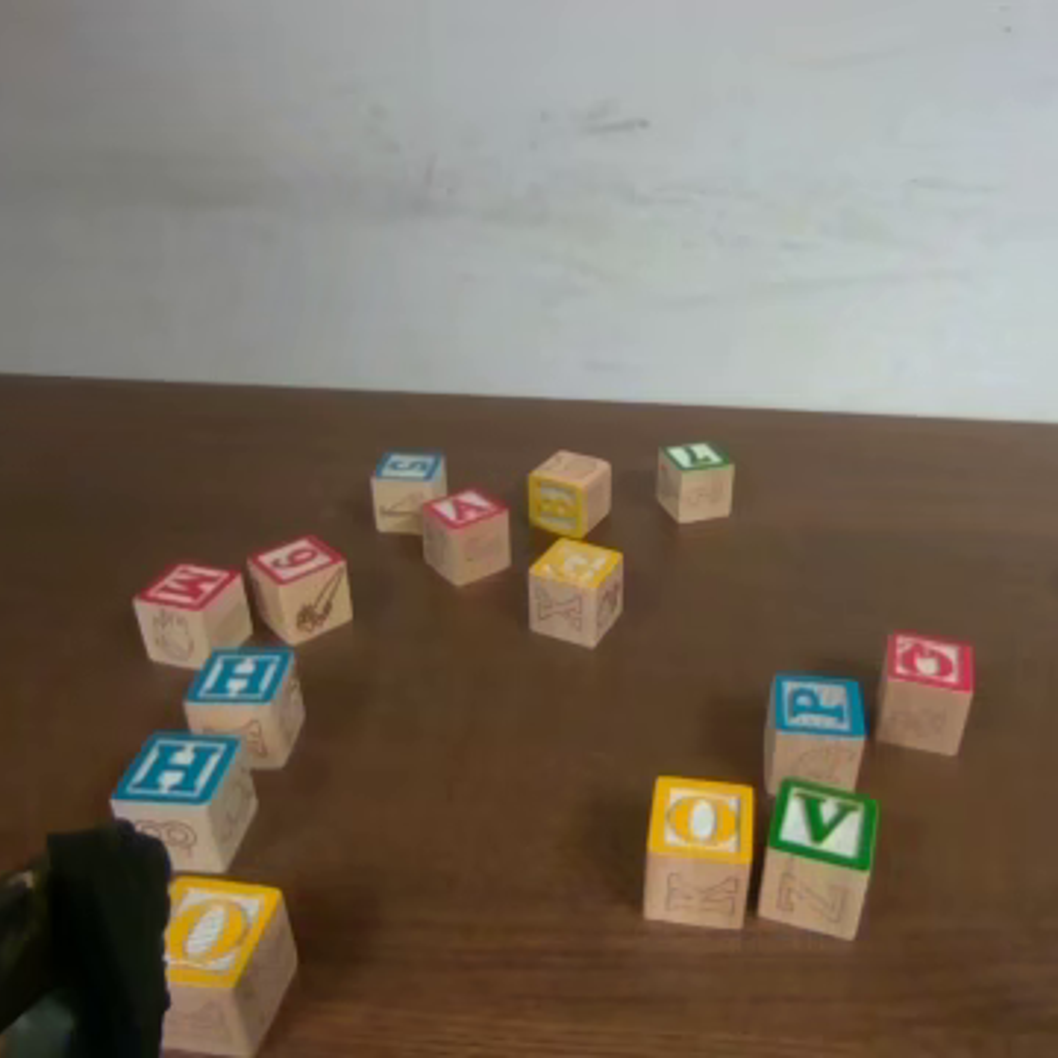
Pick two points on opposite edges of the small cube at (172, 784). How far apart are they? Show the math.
Physical size ~ 3.8 cm
Edges: (133, 763), (244, 824)
Size in pixels = sqrt((244 - 133)**2 + (824 - 763)**2) = 127 px
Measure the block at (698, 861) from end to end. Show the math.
Physical size ~ 4.0 cm
Edges: (693, 922), (705, 782)
Size in pixels = sqrt((705 - 693)**2 + (922 - 782)**2) = 141 px
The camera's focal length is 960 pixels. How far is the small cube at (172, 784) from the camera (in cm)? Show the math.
Distance = focal length * physical size / size in pixels = 960 * 3.8 / 127 = 28.7 cm
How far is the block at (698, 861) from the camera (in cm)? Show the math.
Distance = focal length * physical size / size in pixels = 960 * 4.0 / 141 = 27.2 cm
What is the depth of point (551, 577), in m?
0.39
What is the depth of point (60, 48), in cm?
53.8
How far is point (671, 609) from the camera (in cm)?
42.4
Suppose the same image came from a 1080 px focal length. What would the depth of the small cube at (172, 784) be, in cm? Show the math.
Distance = focal length * physical size / size in pixels = 1080 * 3.8 / 127 = 32.3 cm
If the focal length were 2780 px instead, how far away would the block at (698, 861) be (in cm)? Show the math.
Distance = focal length * physical size / size in pixels = 2780 * 4.0 / 141 = 78.9 cm
